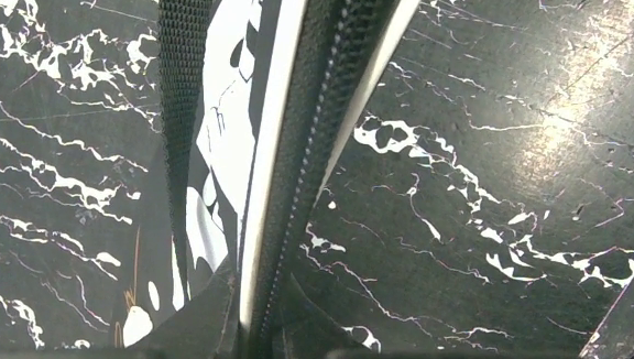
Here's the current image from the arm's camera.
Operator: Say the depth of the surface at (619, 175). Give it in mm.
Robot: Depth: 318 mm.
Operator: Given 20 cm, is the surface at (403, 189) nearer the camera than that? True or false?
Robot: False.
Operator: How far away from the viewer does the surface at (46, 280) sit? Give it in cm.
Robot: About 42.8 cm from the camera.
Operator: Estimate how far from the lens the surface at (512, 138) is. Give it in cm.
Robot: 32.6 cm, roughly.
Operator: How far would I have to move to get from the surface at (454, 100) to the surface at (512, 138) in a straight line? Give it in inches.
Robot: That's roughly 1.7 in.
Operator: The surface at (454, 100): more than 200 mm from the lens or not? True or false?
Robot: True.
